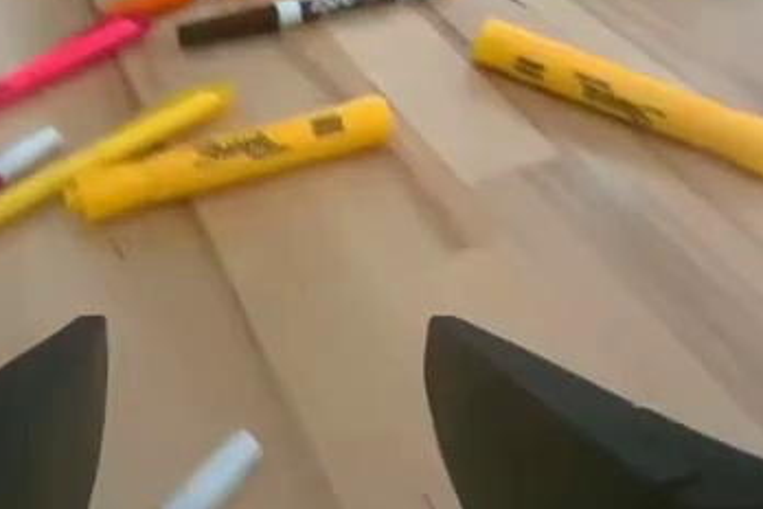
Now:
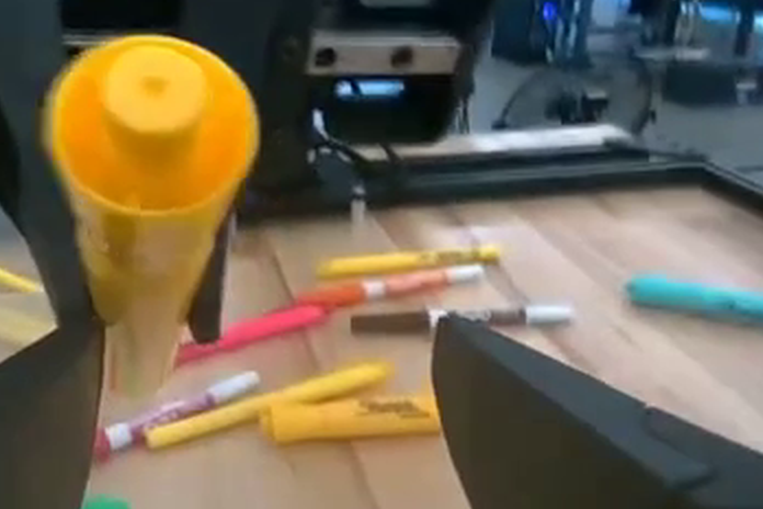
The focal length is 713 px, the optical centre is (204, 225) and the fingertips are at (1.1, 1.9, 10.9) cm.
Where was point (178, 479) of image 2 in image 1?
out of view
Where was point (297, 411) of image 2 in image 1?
[112, 176]
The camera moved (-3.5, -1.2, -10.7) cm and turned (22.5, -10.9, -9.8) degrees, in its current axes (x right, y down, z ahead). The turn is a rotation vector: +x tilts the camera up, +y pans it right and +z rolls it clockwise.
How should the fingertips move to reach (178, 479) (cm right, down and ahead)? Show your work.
Same point in image 1: out of view, so can't triangulate
Depth ≈ 32.6 cm
Right of the camera = (x - centre x) · depth / focal length = (178 - 204) · 32.6 / 713 = -1.2 cm
Down from the camera = (y - centre y) · depth / focal length = (479 - 225) · 32.6 / 713 = 11.6 cm
Offset = (right, down, depth) - fingertips = (-1.2, 11.6, 32.6) - (1.1, 1.9, 10.9) = (-2.3, 9.7, 21.7) cm
Between the fingers? no
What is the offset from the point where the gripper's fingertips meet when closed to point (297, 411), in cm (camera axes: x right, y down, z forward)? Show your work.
Same point in image 1: (112, 176)
Lens distortion: small
Without the rotation = (112, 176) rotated by (-22.5, 10.9, 9.8) degrees = (233, 459)
Shift in x = 233 - 297 = -64 px
Pixels from centre = 233 - 204 = 29 px
Depth = (focal length · move right - pixels from centre · move ahead) / shift = (713 · (-3.5) - 29 · (-10.7)) / (-64) = (-2495.5 - (-310.3)) / (-64) = -2185.2 / (-64) = 34.1 cm
Right of the camera = (x - centre x) · depth / focal length = (297 - 204) · 34.1 / 713 = 4.4 cm
Down from the camera = (y - centre y) · depth / focal length = (411 - 225) · 34.1 / 713 = 8.9 cm
Offset = (right, down, depth) - fingertips = (4.4, 8.9, 34.1) - (1.1, 1.9, 10.9) = (3.3, 7.0, 23.2) cm
Between the fingers? no
